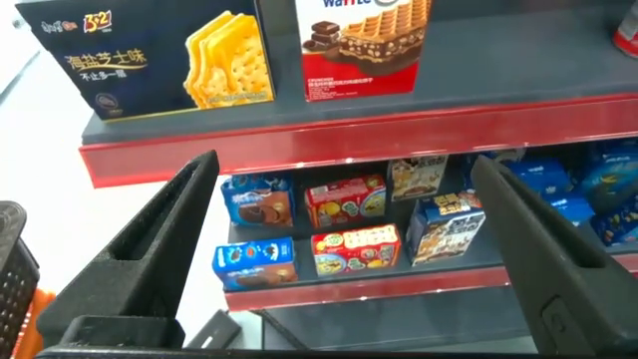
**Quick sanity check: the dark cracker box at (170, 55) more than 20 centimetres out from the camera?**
yes

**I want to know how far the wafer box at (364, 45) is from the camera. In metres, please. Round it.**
It's 0.25 metres away.

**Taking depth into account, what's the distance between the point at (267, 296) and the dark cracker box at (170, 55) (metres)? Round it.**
The distance is about 0.47 metres.

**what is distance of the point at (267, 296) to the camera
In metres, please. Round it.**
0.60 metres from the camera.

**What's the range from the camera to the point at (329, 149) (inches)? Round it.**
It's about 11 inches away.

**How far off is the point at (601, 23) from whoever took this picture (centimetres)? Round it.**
Approximately 36 centimetres.

